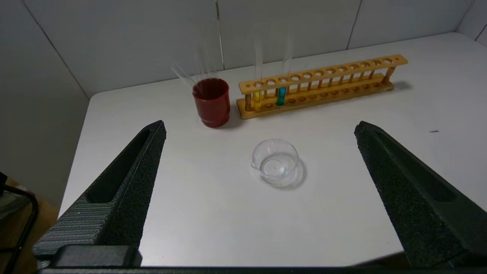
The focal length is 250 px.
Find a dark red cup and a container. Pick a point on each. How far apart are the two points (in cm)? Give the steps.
Dark red cup: pixel (211, 101), depth ~ 50.9 cm
Container: pixel (276, 161), depth ~ 50.3 cm
Offset across the image ~ 18.2 cm
Depth offset = 50.9 - 50.3 = 0.6 cm
Straight-line distance = sqrt(offset across the image**2 + depth offset**2) = sqrt(18.2**2 + 0.6**2) = 18.2 cm
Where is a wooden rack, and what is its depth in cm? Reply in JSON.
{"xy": [331, 81], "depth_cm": 60.3}
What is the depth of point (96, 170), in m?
0.517
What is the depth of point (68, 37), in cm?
57.9
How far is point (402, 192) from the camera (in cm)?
8.7
